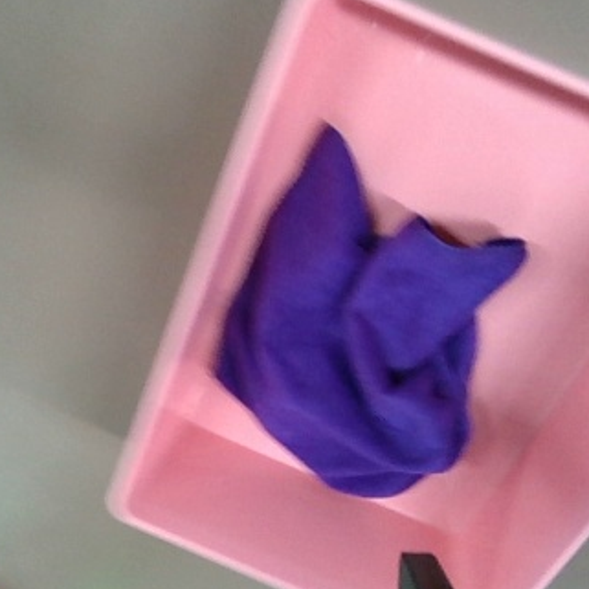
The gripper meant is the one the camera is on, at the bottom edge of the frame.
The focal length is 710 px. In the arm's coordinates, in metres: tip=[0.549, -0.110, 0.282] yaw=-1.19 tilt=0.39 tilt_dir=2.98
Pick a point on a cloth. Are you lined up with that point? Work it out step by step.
Cloth: pixel (360, 344)
Spot straight below the gripper: (319, 210)
Error right in the image: about 0.028 m
Error up in the image: about -0.076 m
Image right, in the arm's axes = (cos(yaw), sin(yaw)) = (cos(-1.19), sin(-1.19)) = (0.372, -0.928)
Image up, in the arm's axes = (-sin(yaw), cos(yaw)) = (0.928, 0.372)
Move = error right * image right + error up * image up = 0.028 * (0.372, -0.928) + (-0.076) * (0.928, 0.372) = (-0.060, -0.054) m
Target = tip + move = (0.549, -0.110) + (-0.060, -0.054) = (0.489, -0.164) m
Length of the move = sqrt((-0.060)^2 + (-0.054)^2) = 0.081 m
Lined up (within 0.02 m)? 0.081 >= 0.02, so no
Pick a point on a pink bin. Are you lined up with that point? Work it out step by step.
Pink bin: pixel (224, 233)
Spot straight below the gripper: (319, 210)
Error right in the image: about -0.038 m
Error up in the image: about 0.011 m (measured parallel to the ground, though from here the point appears below the landing spot)
Image right, in the arm's axes = (cos(yaw), sin(yaw)) = (cos(-1.19), sin(-1.19)) = (0.372, -0.928)
Image up, in the arm's axes = (-sin(yaw), cos(yaw)) = (0.928, 0.372)
Move = error right * image right + error up * image up = -0.038 * (0.372, -0.928) + 0.011 * (0.928, 0.372) = (-0.004, 0.039) m
Target = tip + move = (0.549, -0.110) + (-0.004, 0.039) = (0.545, -0.071) m
Length of the move = sqrt((-0.004)^2 + 0.039^2) = 0.039 m
Lined up (within 0.02 m)? 0.039 >= 0.02, so no
